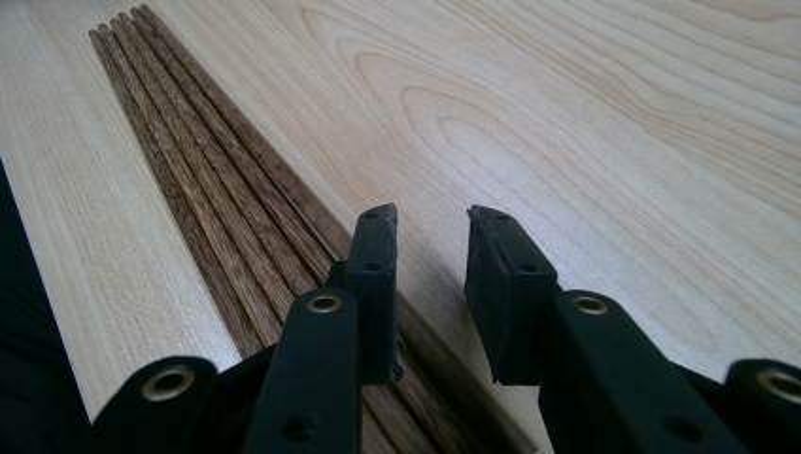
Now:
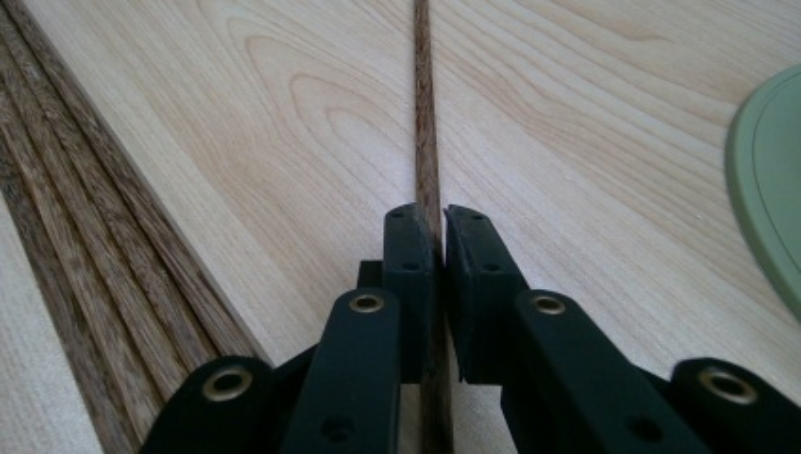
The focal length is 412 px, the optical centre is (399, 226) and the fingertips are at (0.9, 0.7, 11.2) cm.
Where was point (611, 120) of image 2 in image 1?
[740, 111]
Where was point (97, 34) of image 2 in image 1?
[226, 65]
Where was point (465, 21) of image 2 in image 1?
[568, 20]
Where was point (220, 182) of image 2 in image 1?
[347, 194]
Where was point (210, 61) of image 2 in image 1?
[325, 81]
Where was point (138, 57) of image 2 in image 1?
[263, 82]
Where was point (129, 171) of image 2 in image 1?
[270, 185]
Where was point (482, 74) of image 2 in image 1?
[592, 74]
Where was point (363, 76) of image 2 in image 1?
[470, 84]
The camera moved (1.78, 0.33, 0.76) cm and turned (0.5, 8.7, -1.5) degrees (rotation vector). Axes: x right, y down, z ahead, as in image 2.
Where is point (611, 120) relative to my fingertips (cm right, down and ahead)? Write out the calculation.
In image 1: (740, 111)
Lens distortion: small
Without the rotation = (740, 111) rotated by (-0.5, -8.7, 1.5) degrees = (648, 134)
Shift in x = 648 - 611 = 37 px
Pixels from centre = 648 - 399 = 249 px
Depth = (focal length × move right - pixels from centre × move ahead) / shift = (412 × 1.78 - 249 × 0.76) / 37 = (733.36 - 189.24) / 37 = 544.12 / 37 = 14.7 cm
Right of the camera = (x - centre x) × depth / focal length = (611 - 399) × 14.7 / 412 = 7.6 cm
Down from the camera = (y - centre y) × depth / focal length = (120 - 226) × 14.7 / 412 = -3.8 cm
Offset = (right, down, depth) - fingertips = (7.6, -3.8, 14.7) - (0.9, 0.7, 11.2) = (6.7, -4.5, 3.5) cm
Between the fingers? no
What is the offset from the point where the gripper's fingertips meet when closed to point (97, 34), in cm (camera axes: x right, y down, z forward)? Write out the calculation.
In image 1: (226, 65)
Lens distortion: small
Without the rotation = (226, 65) rotated by (-0.5, -8.7, 1.5) degrees = (152, 51)
Shift in x = 152 - 97 = 55 px
Pixels from centre = 152 - 399 = -247 px
Depth = (focal length × move right - pixels from centre × move ahead) / shift = (412 × 1.78 - (-247) × 0.76) / 55 = (733.36 - (-187.72)) / 55 = 921.08 / 55 = 16.7 cm
Right of the camera ≈ -12.4 cm
Down from the camera ≈ -7.9 cm
Offset = (right, down, depth) - fingertips = (-12.4, -7.9, 16.7) - (0.9, 0.7, 11.2) = (-13.3, -8.6, 5.5) cm
Between the fingers? no
